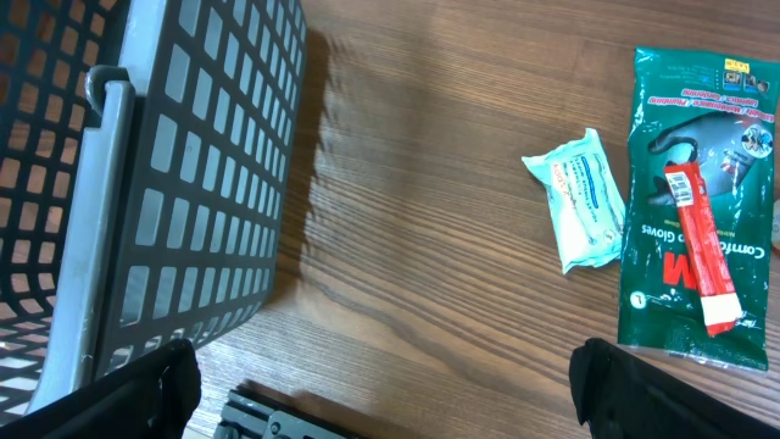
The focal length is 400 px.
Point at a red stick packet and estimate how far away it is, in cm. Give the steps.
Location: (722, 309)
Edge pixels: (682, 164), (727, 330)
Span in pixels = √((727 - 682)² + (330 - 164)²) = 172 px
Physical span ≈ 15.2 cm
Depth = focal length × physical span / span in pixels = 400 × 15.2 / 172 = 35.3 cm
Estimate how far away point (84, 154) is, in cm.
16.2
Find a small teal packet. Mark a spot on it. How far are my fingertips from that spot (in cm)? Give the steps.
Where the fingertips would meet: pixel (386, 360), depth ≈ 9.5 cm
Small teal packet: pixel (573, 172), depth ≈ 36.2 cm
Forward = object depth - fingertip depth = 36.2 - 9.5 = 26.7 cm
Right of the fingertips ≈ 16.9 cm
Down from the fingertips ≈ -7.8 cm
Total distance = √(forward² + right² + down²) = √(26.7² + 16.9² + (-7.8)²) = 32.5 cm
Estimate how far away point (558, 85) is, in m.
0.41
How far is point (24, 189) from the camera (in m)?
0.40
